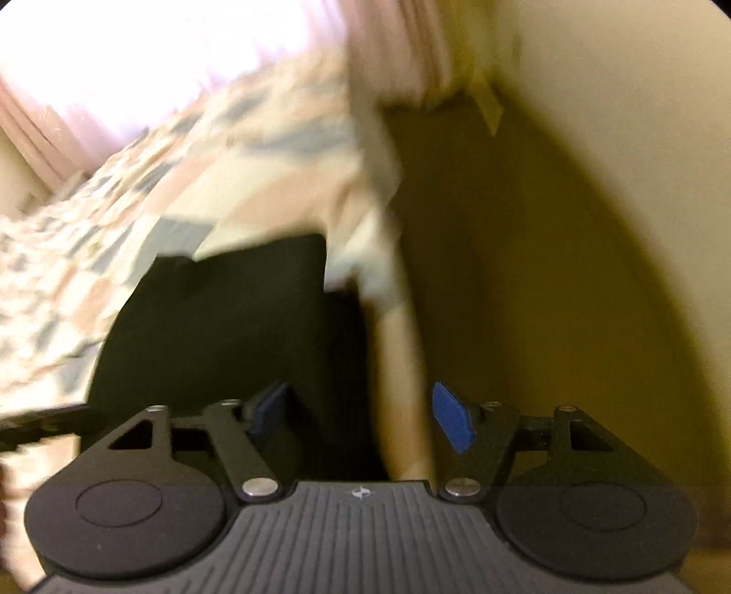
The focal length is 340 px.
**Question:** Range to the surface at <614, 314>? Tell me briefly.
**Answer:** Maybe 804 millimetres.

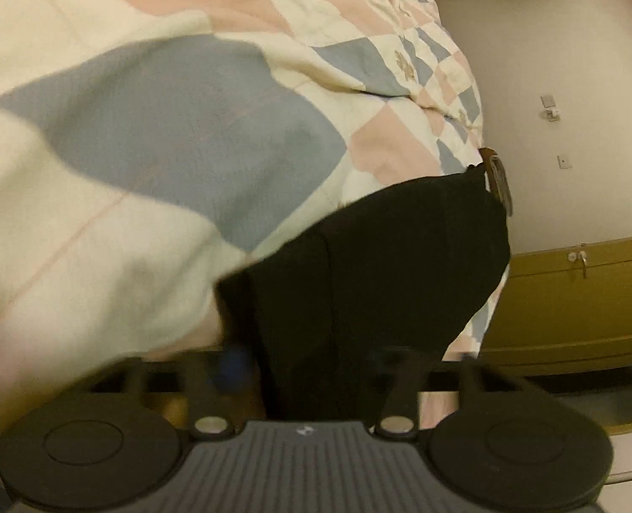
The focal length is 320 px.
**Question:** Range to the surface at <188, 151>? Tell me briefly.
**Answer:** Maybe 127 millimetres.

